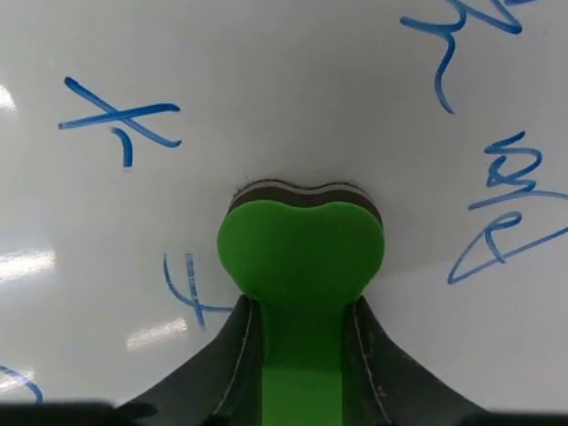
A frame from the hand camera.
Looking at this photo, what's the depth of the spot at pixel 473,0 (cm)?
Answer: Approx. 13.6 centimetres
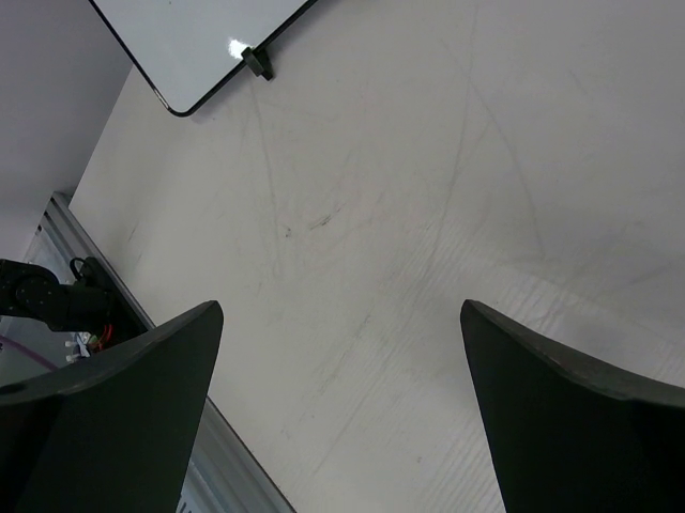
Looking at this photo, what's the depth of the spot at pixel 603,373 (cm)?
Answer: Approx. 8.4 centimetres
